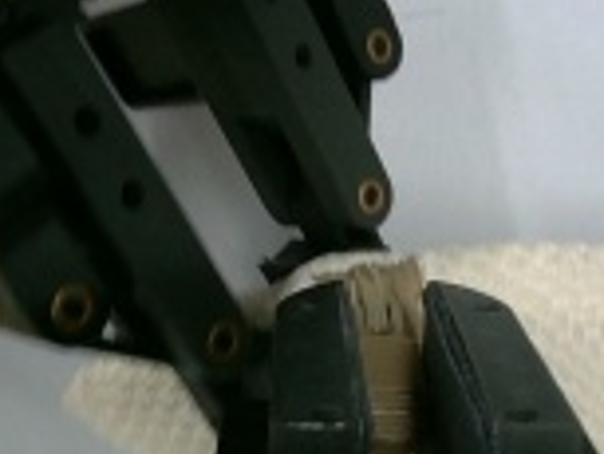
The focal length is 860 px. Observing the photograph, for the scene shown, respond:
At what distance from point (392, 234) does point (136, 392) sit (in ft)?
0.203

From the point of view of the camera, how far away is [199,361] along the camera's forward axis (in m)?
0.123

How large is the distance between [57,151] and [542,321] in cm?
9.9

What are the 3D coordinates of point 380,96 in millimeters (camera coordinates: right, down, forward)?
(17, -28, 189)

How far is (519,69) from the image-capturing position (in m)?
0.190

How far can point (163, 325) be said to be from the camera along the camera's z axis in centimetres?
12.0

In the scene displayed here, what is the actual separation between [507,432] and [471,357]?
0.012 meters

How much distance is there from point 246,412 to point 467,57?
10.6cm

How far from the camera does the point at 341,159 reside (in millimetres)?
139

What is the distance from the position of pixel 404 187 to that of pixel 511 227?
0.078ft

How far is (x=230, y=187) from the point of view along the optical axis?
186 millimetres

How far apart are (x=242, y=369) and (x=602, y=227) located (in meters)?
0.096

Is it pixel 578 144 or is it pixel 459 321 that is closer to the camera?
pixel 459 321

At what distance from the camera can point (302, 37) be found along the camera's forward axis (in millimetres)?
133

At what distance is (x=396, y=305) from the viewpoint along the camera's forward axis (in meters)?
0.103

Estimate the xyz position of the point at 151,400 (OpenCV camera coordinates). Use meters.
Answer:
(-0.029, 0.034, 0.166)

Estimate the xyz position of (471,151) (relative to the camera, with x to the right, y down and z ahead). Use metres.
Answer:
(0.037, -0.016, 0.186)

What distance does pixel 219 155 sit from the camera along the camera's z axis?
7.39 inches

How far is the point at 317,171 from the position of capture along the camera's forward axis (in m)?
0.140
